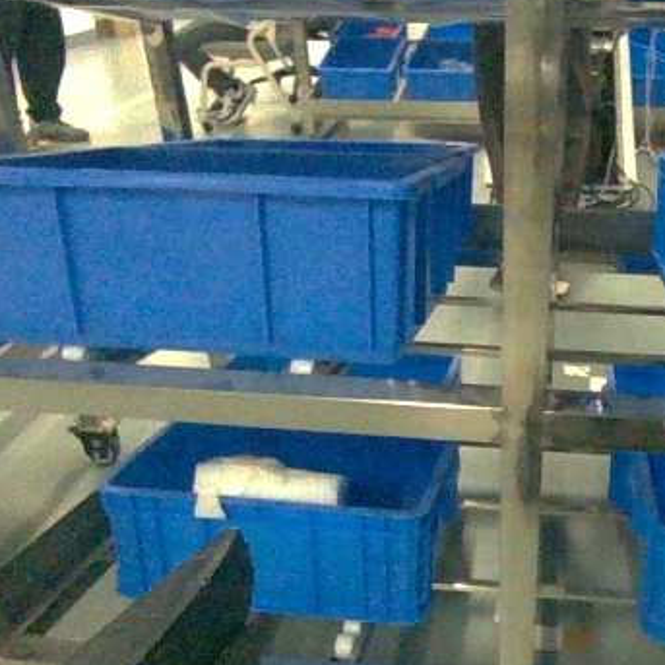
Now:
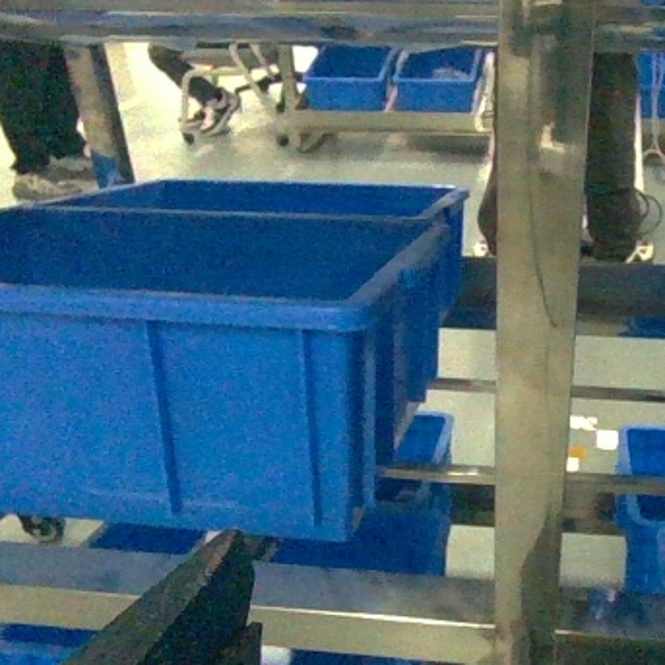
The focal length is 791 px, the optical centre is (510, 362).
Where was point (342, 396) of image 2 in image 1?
[393, 250]
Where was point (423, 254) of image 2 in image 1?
[447, 169]
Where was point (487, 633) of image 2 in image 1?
[496, 414]
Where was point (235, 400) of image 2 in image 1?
[317, 253]
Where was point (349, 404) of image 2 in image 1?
[398, 257]
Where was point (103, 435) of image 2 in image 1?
[220, 282]
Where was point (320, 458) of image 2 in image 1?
[376, 298]
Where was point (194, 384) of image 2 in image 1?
[288, 242]
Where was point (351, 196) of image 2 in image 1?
[379, 148]
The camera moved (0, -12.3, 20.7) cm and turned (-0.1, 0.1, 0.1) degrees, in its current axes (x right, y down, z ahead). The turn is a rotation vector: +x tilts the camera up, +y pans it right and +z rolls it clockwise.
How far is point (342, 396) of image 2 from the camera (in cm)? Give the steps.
In image 1: (393, 250)
Lens distortion: small
With the camera's turn undone = (393, 250) rotated by (0.1, -0.1, -0.1) degrees = (391, 249)
Disparity in y = 249 - 396 = -147 px
Pixels from centre = 249 - 362 = -113 px
Depth = (focal length × move down - pixels from centre × move ahead) / disparity = (791 × (-12.3) - (-113) × 20.7) / (-147) = (-9729.3 - (-2339.1)) / (-147) = -7390.2 / (-147) = 50.3 cm
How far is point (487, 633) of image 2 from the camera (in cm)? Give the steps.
In image 1: (496, 414)
Lens distortion: small
With the camera's turn undone = (496, 414) rotated by (0.1, -0.1, -0.1) degrees = (495, 413)
Disparity in y = 413 - 633 = -220 px
Pixels from centre = 413 - 362 = 51 px
Depth = (focal length × move down - pixels from centre × move ahead) / disparity = (791 × (-12.3) - 51 × 20.7) / (-220) = (-9729.3 - 1055.7) / (-220) = -10785 / (-220) = 49.0 cm
